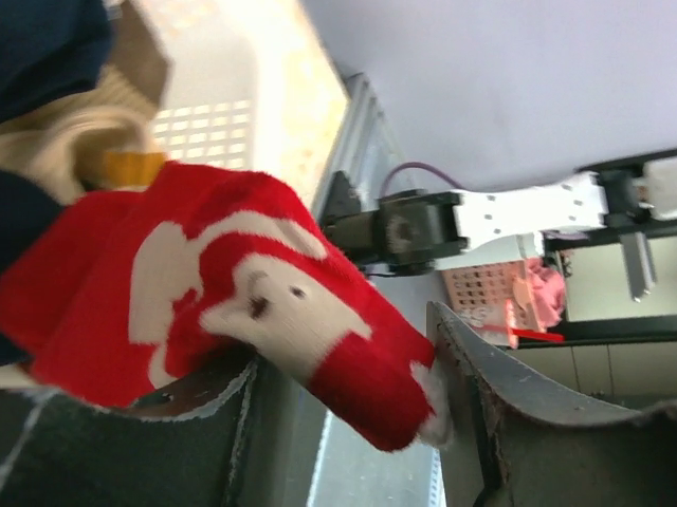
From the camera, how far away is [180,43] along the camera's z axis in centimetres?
28.1

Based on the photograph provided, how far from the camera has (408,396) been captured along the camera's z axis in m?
0.097

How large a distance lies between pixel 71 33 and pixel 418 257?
33.4cm

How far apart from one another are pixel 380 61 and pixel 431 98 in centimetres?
9.9

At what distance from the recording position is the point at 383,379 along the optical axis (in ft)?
0.316

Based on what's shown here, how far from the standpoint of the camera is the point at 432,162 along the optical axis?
2.678 feet

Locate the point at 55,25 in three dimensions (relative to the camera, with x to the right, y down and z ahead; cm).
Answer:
(-11.5, -9.3, 19.2)

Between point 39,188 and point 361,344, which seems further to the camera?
point 39,188

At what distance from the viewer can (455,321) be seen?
119 mm

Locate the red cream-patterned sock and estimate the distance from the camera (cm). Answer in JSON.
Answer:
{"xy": [227, 306], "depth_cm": 10.2}

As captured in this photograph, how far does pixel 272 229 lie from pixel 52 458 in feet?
0.259

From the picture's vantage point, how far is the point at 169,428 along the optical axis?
0.150 ft

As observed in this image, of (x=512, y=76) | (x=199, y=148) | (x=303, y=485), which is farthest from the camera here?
(x=512, y=76)

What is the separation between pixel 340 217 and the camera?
55.1 cm

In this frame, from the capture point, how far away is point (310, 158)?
0.536 m

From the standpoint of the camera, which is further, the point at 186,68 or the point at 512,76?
the point at 512,76

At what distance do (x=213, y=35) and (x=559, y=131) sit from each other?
0.615 m

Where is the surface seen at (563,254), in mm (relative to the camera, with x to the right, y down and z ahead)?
(2634, 7, 5195)
